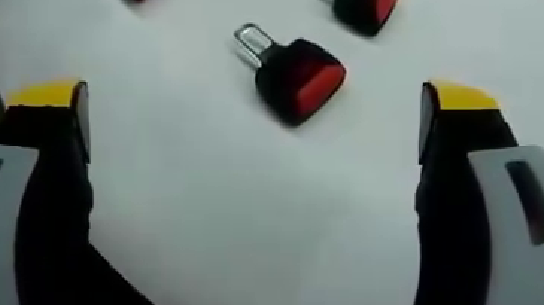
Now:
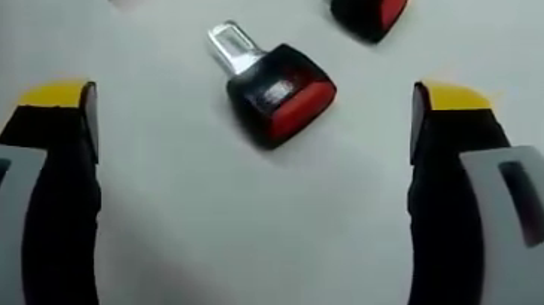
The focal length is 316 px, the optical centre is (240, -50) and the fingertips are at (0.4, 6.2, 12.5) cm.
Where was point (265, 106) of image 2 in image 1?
[289, 89]
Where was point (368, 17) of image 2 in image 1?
[366, 16]
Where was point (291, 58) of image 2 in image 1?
[307, 49]
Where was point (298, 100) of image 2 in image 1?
[316, 82]
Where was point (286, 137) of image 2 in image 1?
[308, 115]
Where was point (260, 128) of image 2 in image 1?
[285, 109]
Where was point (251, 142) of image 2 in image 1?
[277, 121]
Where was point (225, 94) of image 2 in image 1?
[254, 83]
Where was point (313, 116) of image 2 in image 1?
[329, 95]
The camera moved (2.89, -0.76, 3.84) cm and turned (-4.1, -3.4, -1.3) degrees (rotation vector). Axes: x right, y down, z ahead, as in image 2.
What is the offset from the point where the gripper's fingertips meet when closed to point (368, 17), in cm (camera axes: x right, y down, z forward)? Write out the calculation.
In image 1: (366, 16)
Lens distortion: too large to triangulate
Estimated depth ~ 19.7 cm
Right of the camera ~ 8.7 cm
Down from the camera ~ 4.5 cm
From the fingertips = (right, down, depth) - fingertips = (8.7, 4.5, 19.7) - (0.4, 6.2, 12.5) = (8.3, -1.7, 7.2) cm
Between the fingers? no
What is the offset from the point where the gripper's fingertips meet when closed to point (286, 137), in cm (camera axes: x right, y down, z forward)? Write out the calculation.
In image 1: (308, 115)
Lens distortion: too large to triangulate
Estimated depth ~ 15.7 cm
Right of the camera ~ 2.7 cm
Down from the camera ~ 10.8 cm
From the fingertips = (right, down, depth) - fingertips = (2.7, 10.8, 15.7) - (0.4, 6.2, 12.5) = (2.3, 4.6, 3.2) cm
Between the fingers? no
